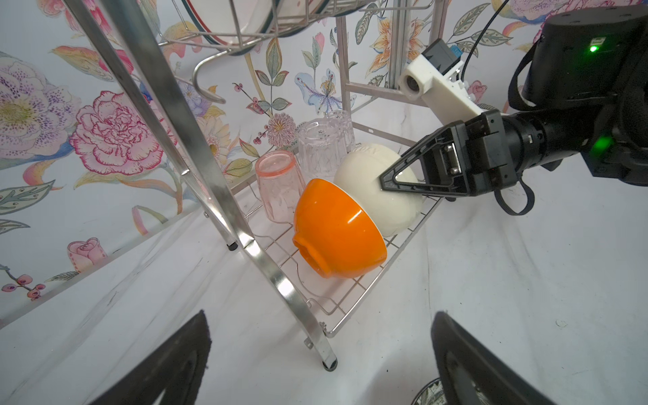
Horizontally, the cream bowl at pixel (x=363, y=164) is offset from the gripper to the right.
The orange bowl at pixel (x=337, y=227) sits 120 millimetres from the gripper's fingertips.
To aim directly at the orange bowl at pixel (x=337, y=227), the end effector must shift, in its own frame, down.
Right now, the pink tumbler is 226 millimetres from the gripper tips.
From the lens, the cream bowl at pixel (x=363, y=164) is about 250 millimetres away.
